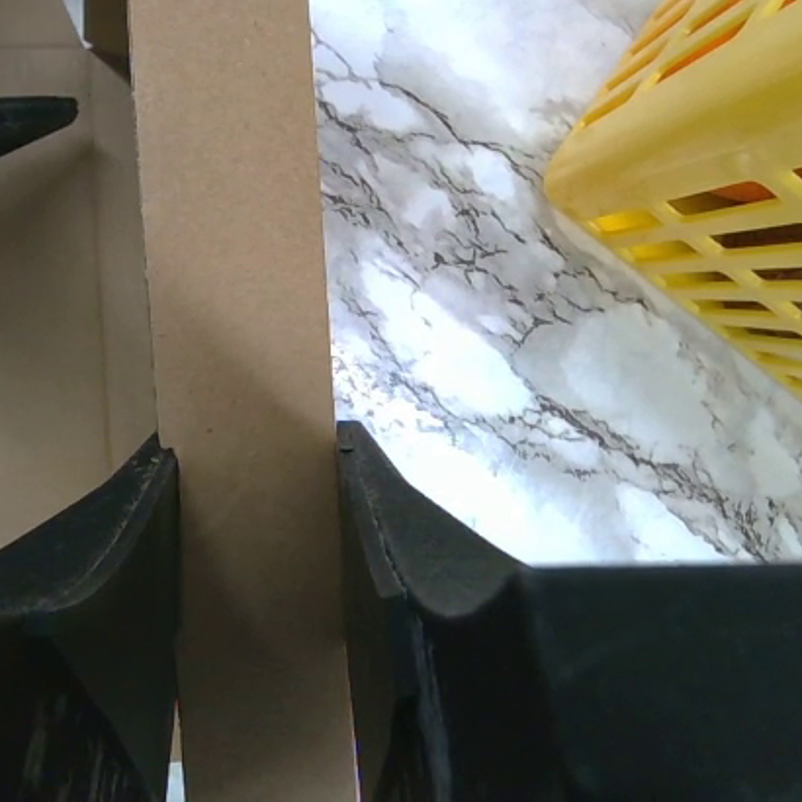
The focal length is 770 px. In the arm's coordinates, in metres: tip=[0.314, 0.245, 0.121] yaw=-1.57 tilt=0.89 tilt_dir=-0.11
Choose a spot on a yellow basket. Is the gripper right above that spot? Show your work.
Yellow basket: pixel (763, 89)
Where the gripper would land: (265, 438)
Error right in the picture ~ 0.088 m
Error up in the picture ~ 0.063 m
Picture right, in the arm's axes = (cos(yaw), sin(yaw)) = (cos(-1.57), sin(-1.57)) = (0.001, -1.000)
Picture up, in the arm's axes = (-sin(yaw), cos(yaw)) = (1.000, 0.001)
Move = error right * picture right + error up * picture up = 0.088 * (0.001, -1.000) + 0.063 * (1.000, 0.001) = (0.063, -0.088) m
Goal = tip + move = (0.314, 0.245) + (0.063, -0.088) = (0.377, 0.157) m
Distance to move = sqrt(0.063**2 + (-0.088)**2) = 0.108 m
Lined up (within 0.02 m)? 0.108 >= 0.02, so no
